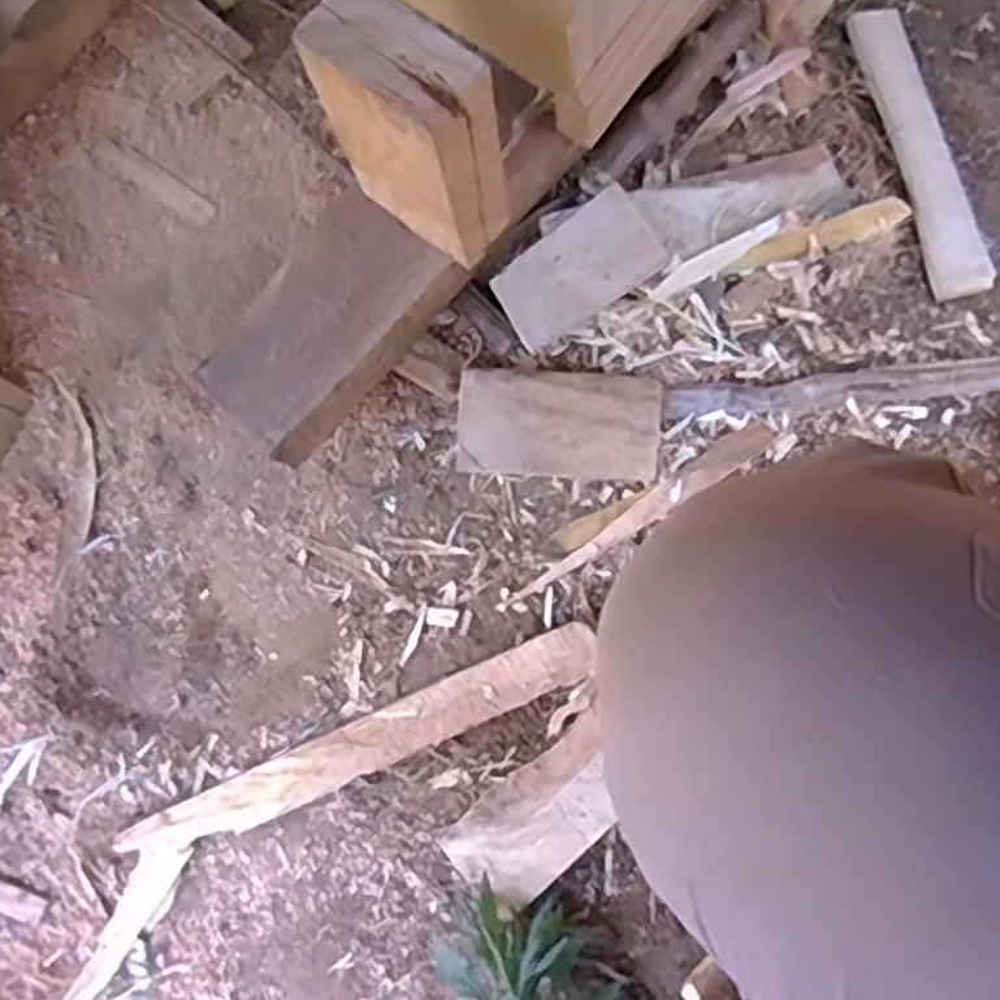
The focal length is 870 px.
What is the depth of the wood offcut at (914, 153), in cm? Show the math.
Endpoints: (872, 9), (969, 295)
Actual size ~ 27.2 cm
Size in the image = sqrt((969 - 872)**2 + (295 - 9)**2) = 302 px
Distance = focal length * actual size / size in the image = 870 * 27.2 / 302 = 78.4 cm
